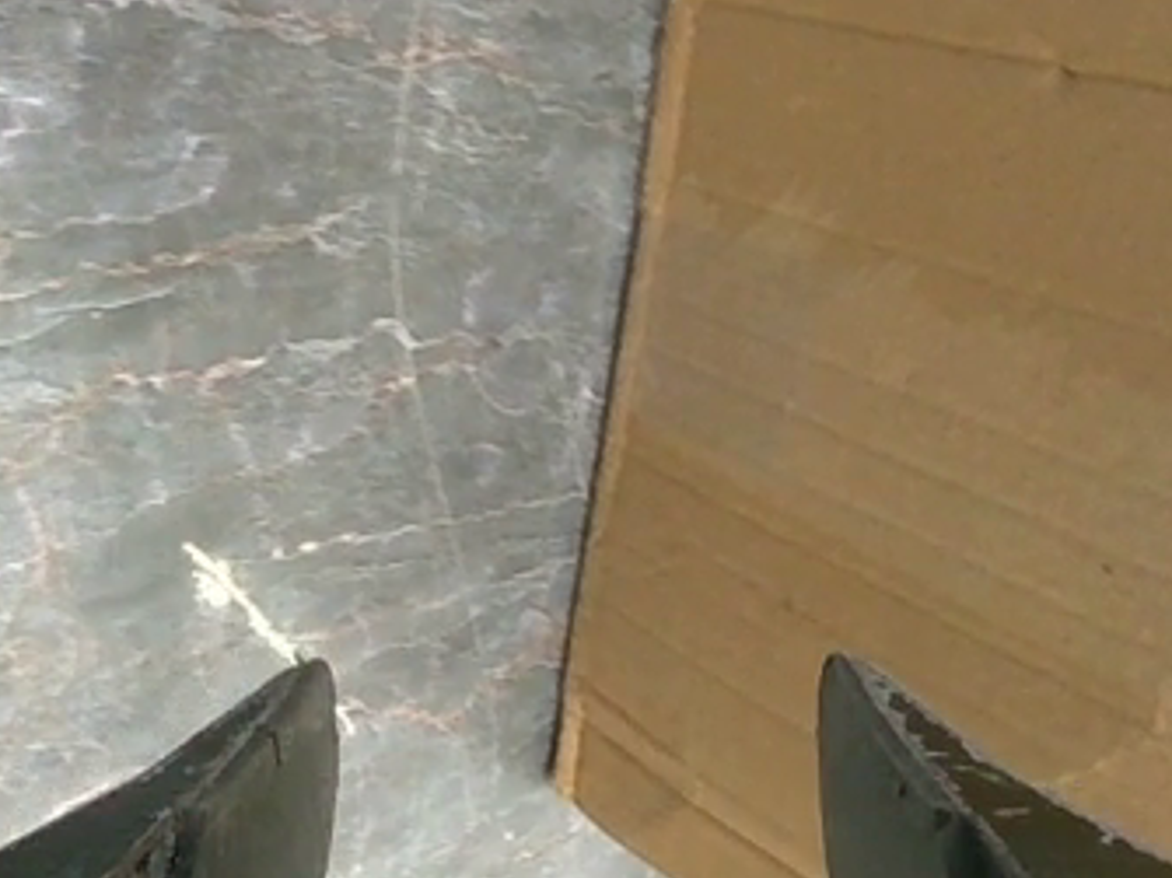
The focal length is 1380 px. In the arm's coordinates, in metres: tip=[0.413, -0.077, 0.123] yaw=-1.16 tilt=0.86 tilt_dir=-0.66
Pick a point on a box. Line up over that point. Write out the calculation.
Box: at (1149, 351)
Going straight down, the gripper lands at: (64, 399)
Offset right in the image ≈ 0.120 m
Offset up in the image ≈ 0.007 m
Image right, in the arm's axes = (cos(yaw), sin(yaw)) = (cos(-1.16), sin(-1.16)) = (0.399, -0.917)
Image up, in the arm's axes = (-sin(yaw), cos(yaw)) = (0.917, 0.399)
Move = offset right × image right + offset up × image up = 0.120 × (0.399, -0.917) + 0.007 × (0.917, 0.399) = (0.054, -0.107) m
Goal = tip + move = (0.413, -0.077) + (0.054, -0.107) = (0.467, -0.184) m
Distance to move = √(0.054² + (-0.107)²) = 0.120 m
Lined up before moving (within 0.02 m)? 0.120 ≥ 0.02, so no
